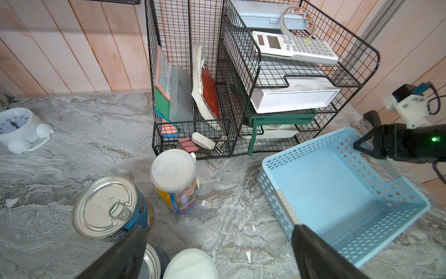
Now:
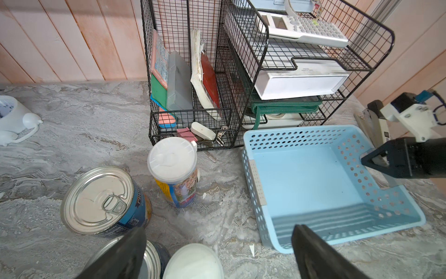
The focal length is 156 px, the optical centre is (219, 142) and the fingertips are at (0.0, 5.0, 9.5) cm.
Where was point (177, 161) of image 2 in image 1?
[177, 172]
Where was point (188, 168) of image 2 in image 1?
[187, 178]
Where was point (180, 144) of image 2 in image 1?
[180, 156]
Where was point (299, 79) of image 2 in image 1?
[291, 95]
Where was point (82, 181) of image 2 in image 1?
[91, 189]
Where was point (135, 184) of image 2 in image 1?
[138, 192]
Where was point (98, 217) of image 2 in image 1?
[105, 223]
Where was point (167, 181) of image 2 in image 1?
[168, 190]
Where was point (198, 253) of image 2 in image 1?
[195, 257]
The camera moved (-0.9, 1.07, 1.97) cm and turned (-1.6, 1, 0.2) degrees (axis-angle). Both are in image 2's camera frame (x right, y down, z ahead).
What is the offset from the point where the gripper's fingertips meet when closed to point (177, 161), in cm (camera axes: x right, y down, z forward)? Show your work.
In image 1: (177, 172)
Lens distortion: small
Corrected for the turn = (177, 172) rotated by (1.6, -1, -0.2) degrees = (174, 168)
Disparity in y = 168 - 161 = 7 px, too small to triangulate
Depth by eye ~ 21.2 cm
Right of the camera ~ -5.6 cm
Down from the camera ~ 2.4 cm
Offset = (right, down, depth) - fingertips = (-5.6, 2.4, 21.2) - (0.0, 5.0, 9.5) = (-5.6, -2.6, 11.7) cm
Would the fingertips close on that exact spot? no
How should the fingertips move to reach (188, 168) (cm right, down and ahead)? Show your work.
In image 1: (187, 178)
Lens distortion: small
Corrected for the turn = (187, 178) rotated by (1.6, -1, -0.2) degrees = (184, 174)
Disparity in y = 174 - 168 = 6 px, too small to triangulate
Depth by eye ~ 20.9 cm
Right of the camera ~ -4.1 cm
Down from the camera ~ 3.2 cm
Offset = (right, down, depth) - fingertips = (-4.1, 3.2, 20.9) - (0.0, 5.0, 9.5) = (-4.1, -1.8, 11.4) cm
Would the fingertips close on that exact spot? no
